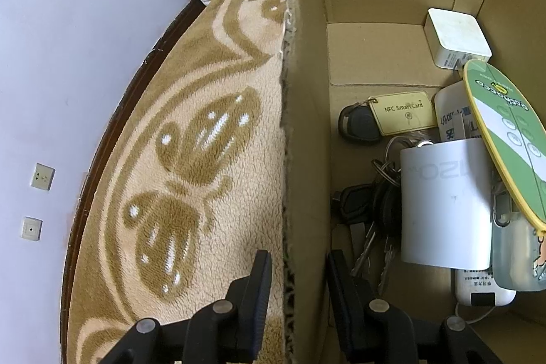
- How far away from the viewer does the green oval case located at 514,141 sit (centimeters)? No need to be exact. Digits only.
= 8
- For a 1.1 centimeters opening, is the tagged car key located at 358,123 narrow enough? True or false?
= False
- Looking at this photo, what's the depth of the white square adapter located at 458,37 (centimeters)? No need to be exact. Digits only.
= 14
